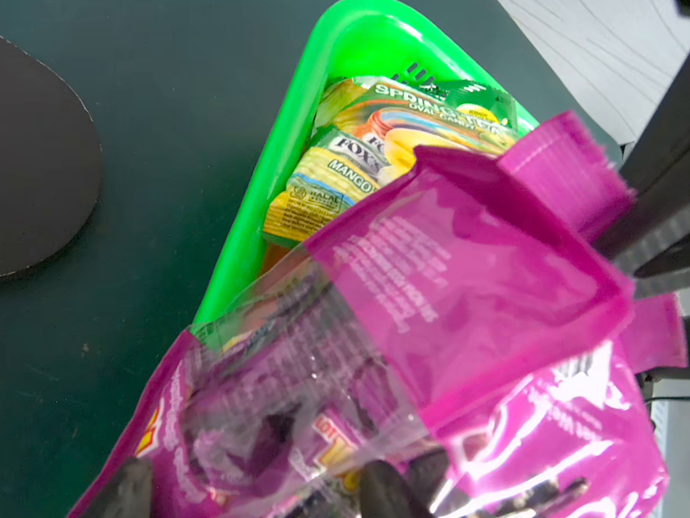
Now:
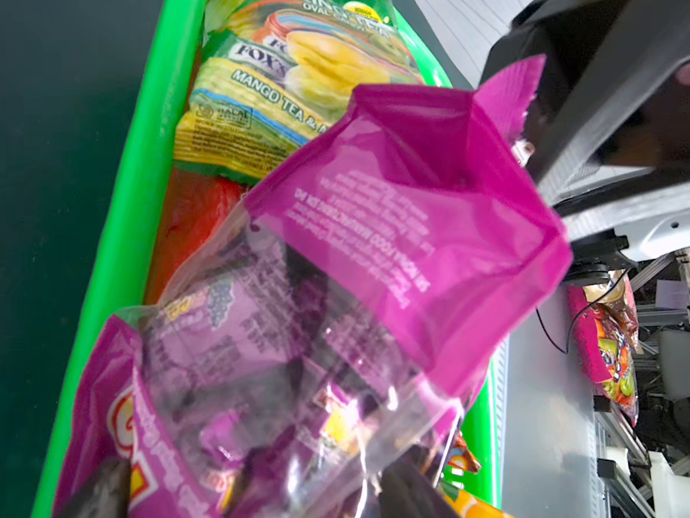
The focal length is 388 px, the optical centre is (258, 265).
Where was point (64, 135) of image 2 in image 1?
[187, 244]
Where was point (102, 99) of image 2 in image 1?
[219, 209]
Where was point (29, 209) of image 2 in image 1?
[155, 312]
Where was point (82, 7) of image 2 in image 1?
[207, 130]
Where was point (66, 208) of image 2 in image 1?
[184, 310]
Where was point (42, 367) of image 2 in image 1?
hidden
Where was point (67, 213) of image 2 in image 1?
[184, 314]
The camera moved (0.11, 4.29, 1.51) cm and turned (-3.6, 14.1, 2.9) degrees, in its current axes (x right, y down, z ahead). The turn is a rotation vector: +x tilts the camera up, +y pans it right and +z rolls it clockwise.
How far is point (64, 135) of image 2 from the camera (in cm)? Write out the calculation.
In image 1: (187, 244)
Lens distortion: small, but non-square pixels can throw off triangulation
Depth by eye: about 20.9 cm
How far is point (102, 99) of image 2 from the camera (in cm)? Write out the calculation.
In image 1: (219, 209)
Lens distortion: small, but non-square pixels can throw off triangulation
Depth by eye: about 22.6 cm
